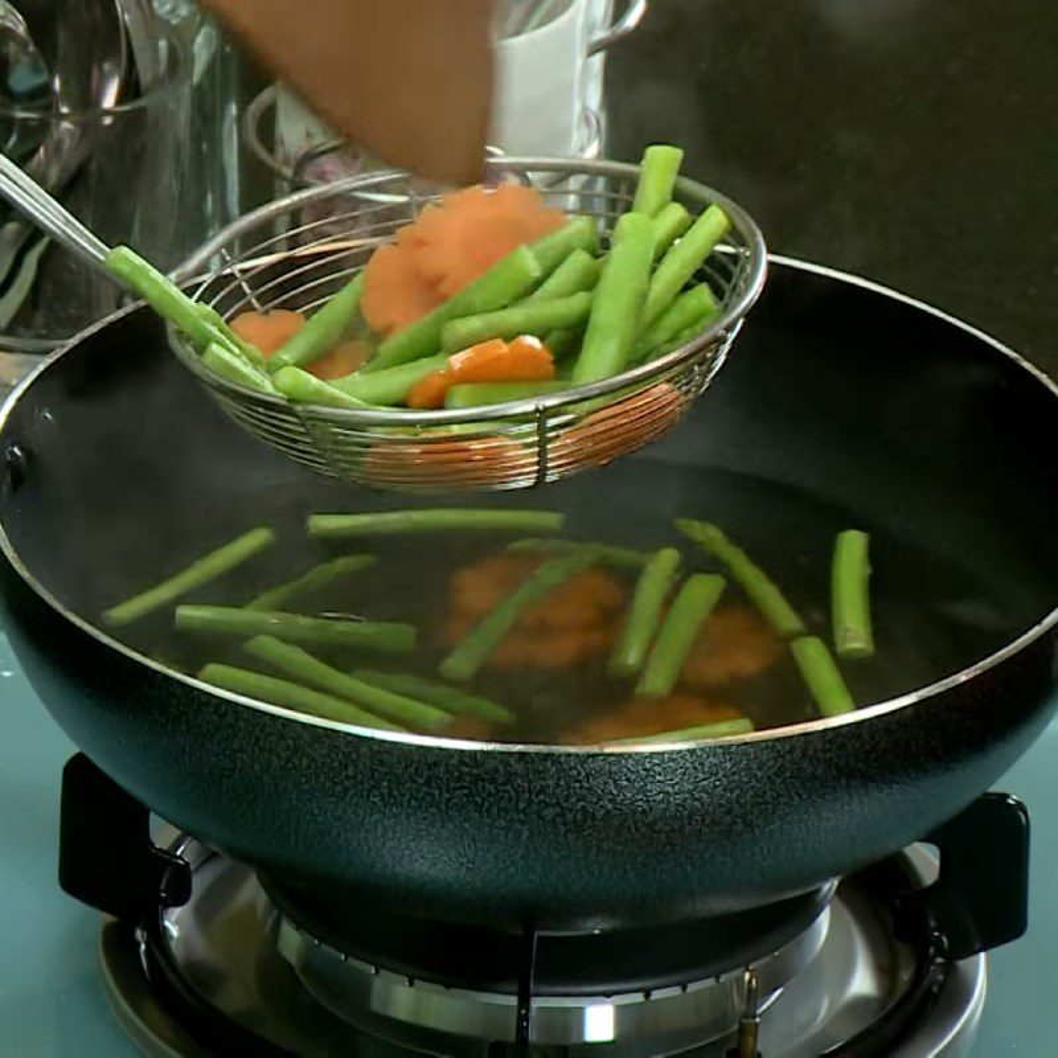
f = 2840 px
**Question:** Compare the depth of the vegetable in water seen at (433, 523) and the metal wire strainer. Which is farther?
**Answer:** vegetable in water

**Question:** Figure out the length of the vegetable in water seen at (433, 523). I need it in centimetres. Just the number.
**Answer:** 7.6

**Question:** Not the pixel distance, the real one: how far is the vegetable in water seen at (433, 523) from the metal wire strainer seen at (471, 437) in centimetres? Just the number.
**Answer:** 12.5

